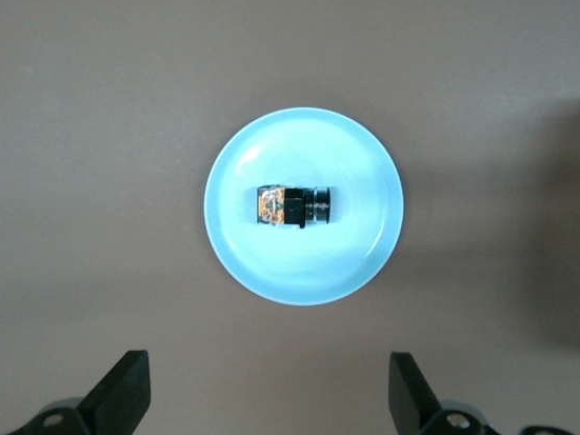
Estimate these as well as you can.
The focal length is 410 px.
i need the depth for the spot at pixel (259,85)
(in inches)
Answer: 15.1
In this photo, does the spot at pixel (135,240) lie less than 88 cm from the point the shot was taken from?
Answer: yes
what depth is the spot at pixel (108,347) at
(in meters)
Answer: 0.426
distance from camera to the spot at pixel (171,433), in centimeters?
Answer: 43.9
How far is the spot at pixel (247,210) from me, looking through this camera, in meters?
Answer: 0.395
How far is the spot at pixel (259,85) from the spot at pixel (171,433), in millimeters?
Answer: 376
